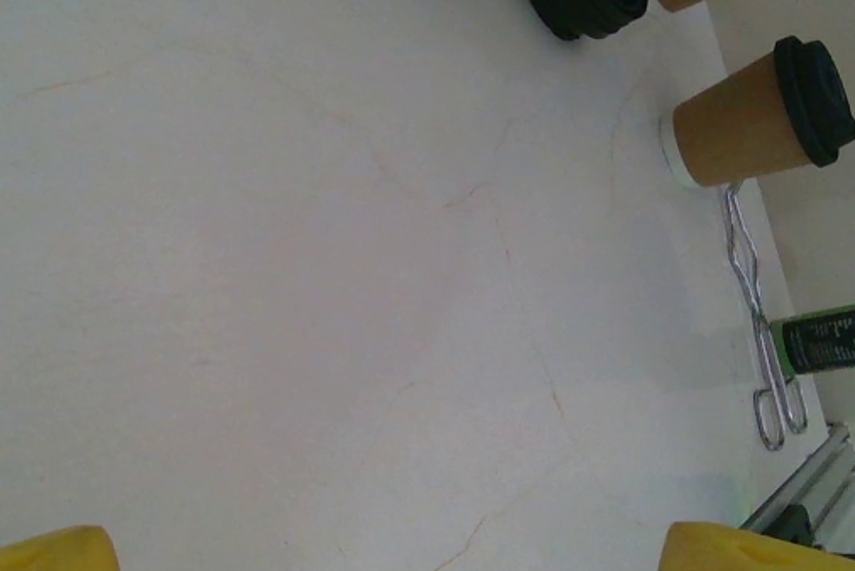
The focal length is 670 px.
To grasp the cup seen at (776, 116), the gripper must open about 2.8 inches.
